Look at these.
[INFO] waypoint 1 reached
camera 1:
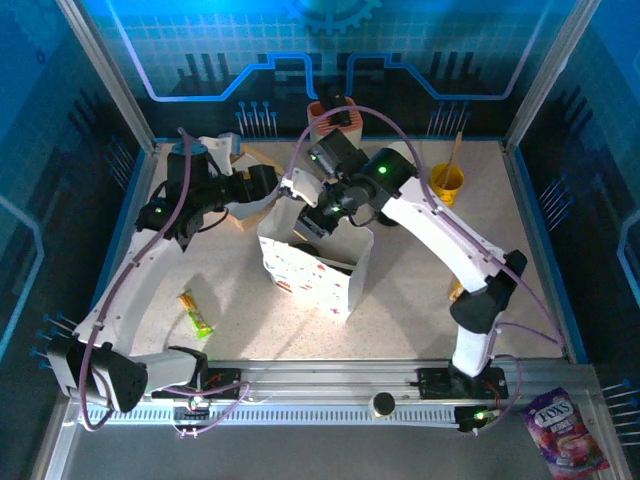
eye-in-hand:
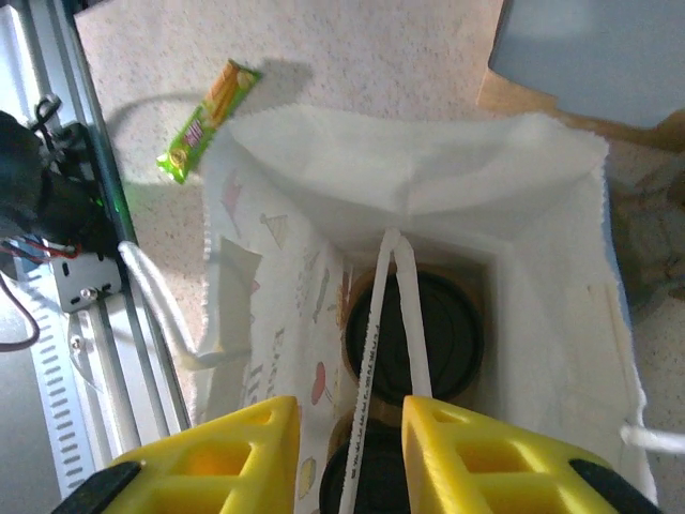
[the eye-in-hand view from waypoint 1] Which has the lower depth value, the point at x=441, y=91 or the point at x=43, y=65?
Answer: point at x=441, y=91
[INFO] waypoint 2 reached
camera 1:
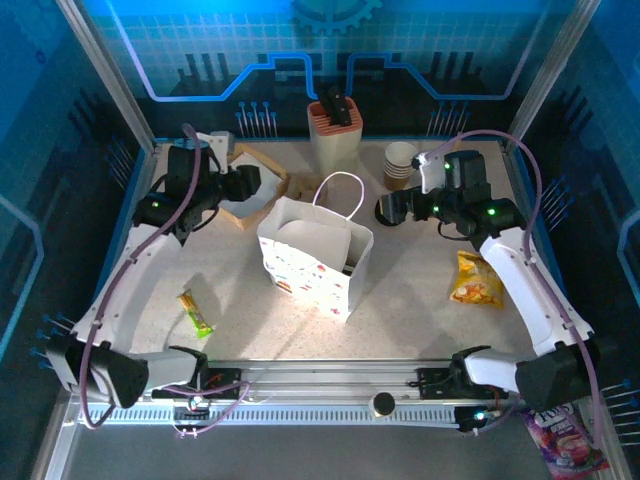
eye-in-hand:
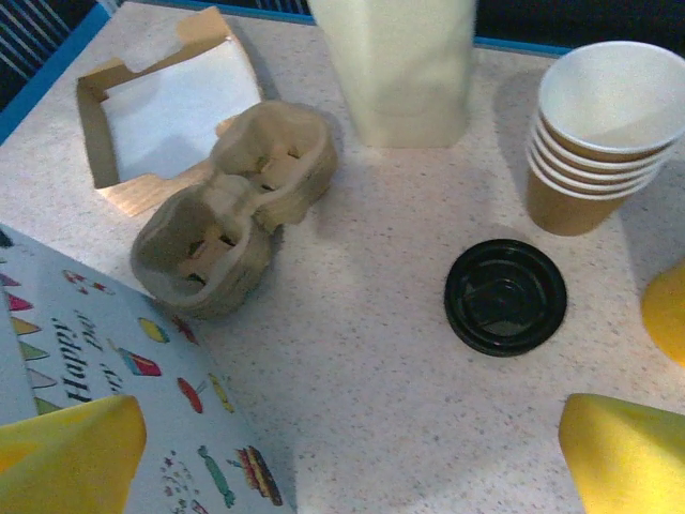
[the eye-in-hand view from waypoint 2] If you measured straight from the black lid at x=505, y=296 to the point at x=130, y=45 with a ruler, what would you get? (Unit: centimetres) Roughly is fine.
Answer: 67
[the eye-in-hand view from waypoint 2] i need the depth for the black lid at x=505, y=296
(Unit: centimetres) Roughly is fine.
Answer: 33
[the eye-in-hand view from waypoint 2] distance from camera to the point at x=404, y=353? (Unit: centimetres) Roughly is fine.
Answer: 36
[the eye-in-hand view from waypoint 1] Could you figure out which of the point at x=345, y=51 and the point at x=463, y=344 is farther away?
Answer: point at x=345, y=51
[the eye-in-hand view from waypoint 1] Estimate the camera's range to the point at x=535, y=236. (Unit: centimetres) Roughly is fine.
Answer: 16
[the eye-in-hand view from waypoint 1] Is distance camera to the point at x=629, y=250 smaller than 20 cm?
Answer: Nope
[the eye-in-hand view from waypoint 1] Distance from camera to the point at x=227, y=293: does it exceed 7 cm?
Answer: Yep
